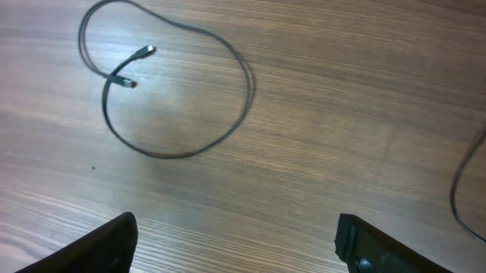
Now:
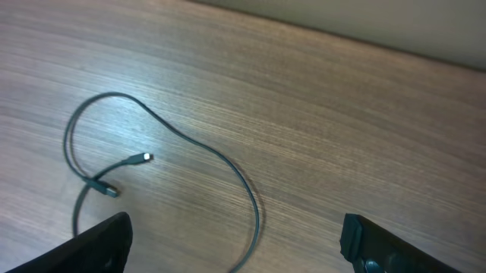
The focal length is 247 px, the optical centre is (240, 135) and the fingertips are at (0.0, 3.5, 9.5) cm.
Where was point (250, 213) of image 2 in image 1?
[242, 79]
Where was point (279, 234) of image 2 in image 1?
[268, 92]
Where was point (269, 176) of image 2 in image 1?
[254, 46]
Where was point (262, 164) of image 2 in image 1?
[247, 37]
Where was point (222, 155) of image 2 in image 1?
[213, 36]
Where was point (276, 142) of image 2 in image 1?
[256, 16]
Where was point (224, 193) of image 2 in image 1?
[219, 67]
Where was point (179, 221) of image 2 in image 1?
[187, 97]
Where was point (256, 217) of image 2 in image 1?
[247, 82]
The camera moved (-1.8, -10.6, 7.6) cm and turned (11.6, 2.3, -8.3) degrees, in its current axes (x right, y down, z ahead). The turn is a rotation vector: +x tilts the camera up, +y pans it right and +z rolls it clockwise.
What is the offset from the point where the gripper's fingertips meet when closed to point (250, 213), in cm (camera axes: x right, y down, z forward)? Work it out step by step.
Same point in image 1: (242, 79)
Lens distortion: small
With the camera's turn undone = (242, 79) rotated by (-11.6, -2.3, 8.3) degrees = (236, 130)
Shift in y = 130 - 213 = -83 px
Pixels from centre = 130 - 135 = -5 px
Depth = (focal length × move down - pixels from centre × move ahead) / shift = (247 × (-10.6) - (-5) × 7.6) / (-83) = (-2618.2 - (-38)) / (-83) = -2580.2 / (-83) = 31.1 cm
Right of the camera = (x - centre x) × depth / focal length = (250 - 240) × 31.1 / 247 = 1.3 cm
Down from the camera = (y - centre y) × depth / focal length = (213 - 135) × 31.1 / 247 = 9.8 cm
Offset = (right, down, depth) - fingertips = (1.3, 9.8, 31.1) - (0.0, 3.5, 9.5) = (1.3, 6.3, 21.6) cm
Is that point where the fingertips would close? no
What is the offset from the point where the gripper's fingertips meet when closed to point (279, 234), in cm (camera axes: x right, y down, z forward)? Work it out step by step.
Same point in image 1: (268, 92)
Lens distortion: small
With the camera's turn undone = (268, 92) rotated by (-11.6, -2.3, 8.3) degrees = (260, 146)
Shift in y = 146 - 234 = -88 px
Pixels from centre = 146 - 135 = 11 px
Depth = (focal length × move down - pixels from centre × move ahead) / shift = (247 × (-10.6) - 11 × 7.6) / (-88) = (-2618.2 - 83.6) / (-88) = -2701.8 / (-88) = 30.7 cm
Right of the camera = (x - centre x) × depth / focal length = (279 - 240) × 30.7 / 247 = 4.8 cm
Down from the camera = (y - centre y) × depth / focal length = (234 - 135) × 30.7 / 247 = 12.3 cm
Offset = (right, down, depth) - fingertips = (4.8, 12.3, 30.7) - (0.0, 3.5, 9.5) = (4.8, 8.8, 21.2) cm
Is that point where the fingertips would close? no
